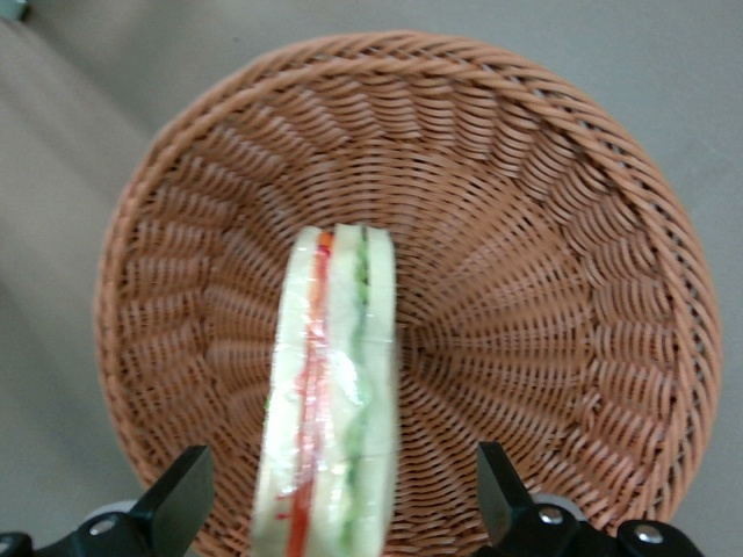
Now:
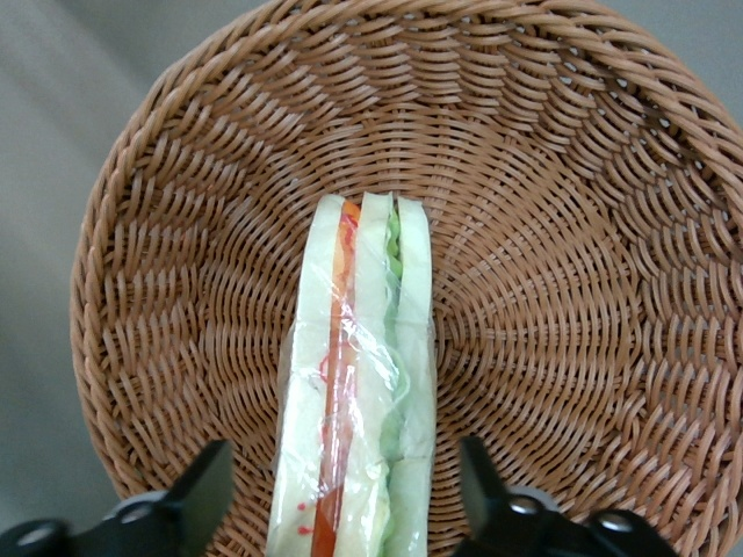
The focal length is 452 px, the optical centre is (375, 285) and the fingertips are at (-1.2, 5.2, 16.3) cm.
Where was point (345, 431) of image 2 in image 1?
[316, 436]
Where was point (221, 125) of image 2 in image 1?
[211, 171]
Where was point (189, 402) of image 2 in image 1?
[201, 408]
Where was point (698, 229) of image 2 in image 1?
[628, 246]
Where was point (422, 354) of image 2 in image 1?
[383, 368]
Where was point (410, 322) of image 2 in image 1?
[374, 340]
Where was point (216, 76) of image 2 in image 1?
[203, 133]
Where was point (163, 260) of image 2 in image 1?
[170, 287]
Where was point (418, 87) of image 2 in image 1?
[382, 127]
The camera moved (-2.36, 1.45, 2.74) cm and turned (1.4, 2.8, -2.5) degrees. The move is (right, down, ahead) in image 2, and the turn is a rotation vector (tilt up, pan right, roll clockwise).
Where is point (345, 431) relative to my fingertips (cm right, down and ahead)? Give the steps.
In image 1: (316, 436)
Lens distortion: small
Without the rotation = (316, 436) rotated by (-1.4, -2.8, 2.5) degrees = (286, 446)
Parallax in x = 286 - 345 = -59 px
Pixels from centre = 286 - 375 = -89 px
Depth = (focal length * move right - pixels from centre * move ahead) / parallax = (452 * (-2.36) - (-89) * 2.74) / (-59) = (-1066.72 - (-243.86)) / (-59) = -822.86 / (-59) = 13.9 cm
Right of the camera = (x - centre x) * depth / focal length = (345 - 375) * 13.9 / 452 = -0.9 cm
Down from the camera = (y - centre y) * depth / focal length = (431 - 285) * 13.9 / 452 = 4.5 cm
Offset = (right, down, depth) - fingertips = (-0.9, 4.5, 13.9) - (-1.2, 5.2, 16.3) = (0.3, -0.7, -2.4) cm
Is that point where the fingertips would close? maybe
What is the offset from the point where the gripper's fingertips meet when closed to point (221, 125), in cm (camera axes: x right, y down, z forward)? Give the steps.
In image 1: (211, 171)
Lens distortion: small
Without the rotation = (211, 171) rotated by (-1.4, -2.8, 2.5) degrees = (192, 173)
Parallax in y = 173 - 125 = 48 px
Pixels from centre = 173 - 285 = -112 px
Depth = (focal length * move down - pixels from centre * move ahead) / parallax = (452 * 1.45 - (-112) * 2.74) / 48 = (655.4 - (-306.88)) / 48 = 962.28 / 48 = 20.0 cm
Right of the camera = (x - centre x) * depth / focal length = (221 - 375) * 20.0 / 452 = -6.8 cm
Down from the camera = (y - centre y) * depth / focal length = (125 - 285) * 20.0 / 452 = -7.1 cm
Offset = (right, down, depth) - fingertips = (-6.8, -7.1, 20.0) - (-1.2, 5.2, 16.3) = (-5.6, -12.3, 3.7) cm
Is that point where the fingertips would close? no
